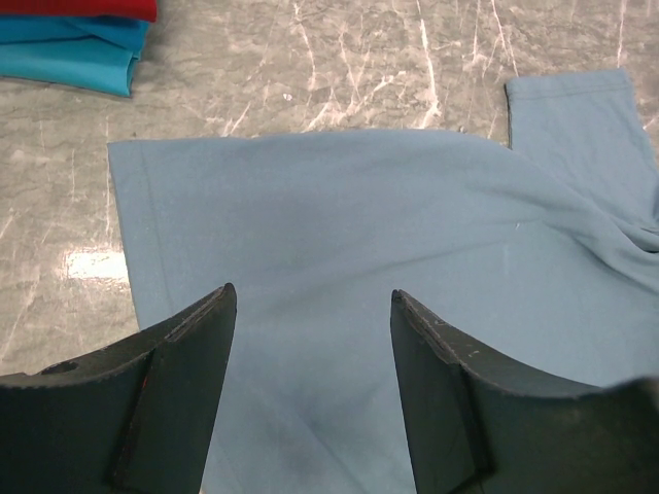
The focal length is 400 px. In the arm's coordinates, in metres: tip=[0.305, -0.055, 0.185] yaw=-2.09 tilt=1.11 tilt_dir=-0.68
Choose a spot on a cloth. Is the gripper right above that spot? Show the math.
Cloth: at (529, 251)
Spot straight below the gripper: (252, 315)
Error right in the picture ≈ 0.268 m
Error up in the picture ≈ 0.068 m
Picture right, in the arm's axes = (cos(yaw), sin(yaw)) = (cos(-2.09), sin(-2.09)) = (-0.496, -0.868)
Picture up, in the arm's axes = (-sin(yaw), cos(yaw)) = (0.868, -0.496)
Move = error right × picture right + error up × picture up = 0.268 × (-0.496, -0.868) + 0.068 × (0.868, -0.496) = (-0.074, -0.266) m
Goal = tip + move = (0.305, -0.055) + (-0.074, -0.266) = (0.231, -0.321) m
Length of the move = √((-0.074)² + (-0.266)²) = 0.276 m
Lined up (within 0.02 m)? 0.276 ≥ 0.02, so no
